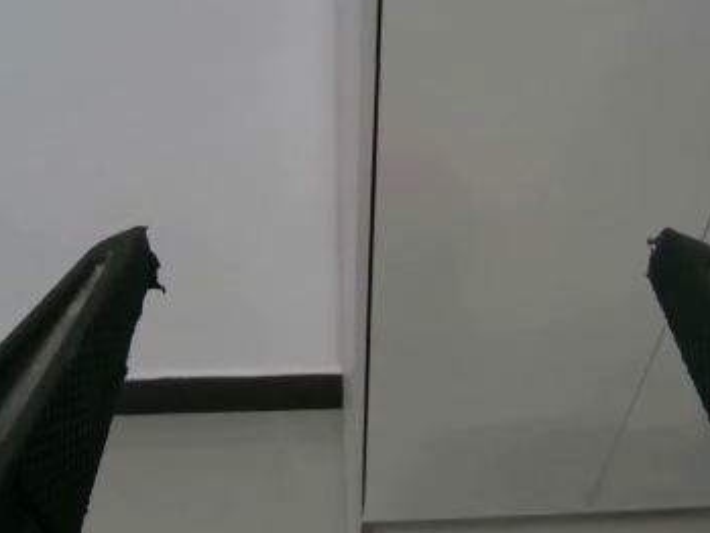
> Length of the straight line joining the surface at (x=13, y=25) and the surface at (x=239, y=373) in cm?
44.0 centimetres.
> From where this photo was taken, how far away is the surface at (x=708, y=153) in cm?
38.6 centimetres.
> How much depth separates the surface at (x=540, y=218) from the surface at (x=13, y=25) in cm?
14.4 centimetres.
